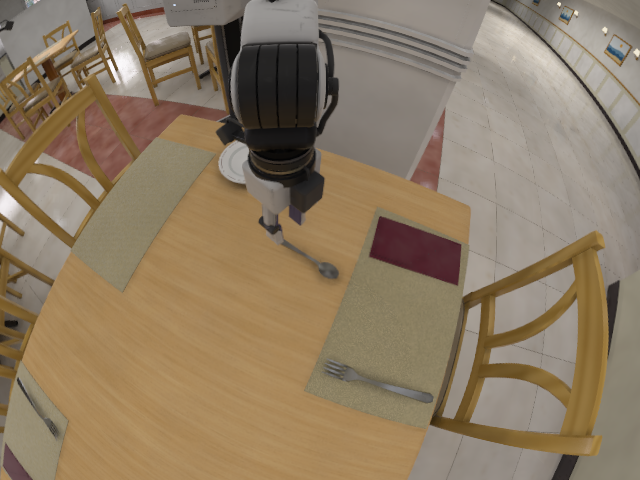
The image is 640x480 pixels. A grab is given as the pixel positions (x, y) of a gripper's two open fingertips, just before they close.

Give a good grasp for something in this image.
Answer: [[377, 394], [384, 375]]

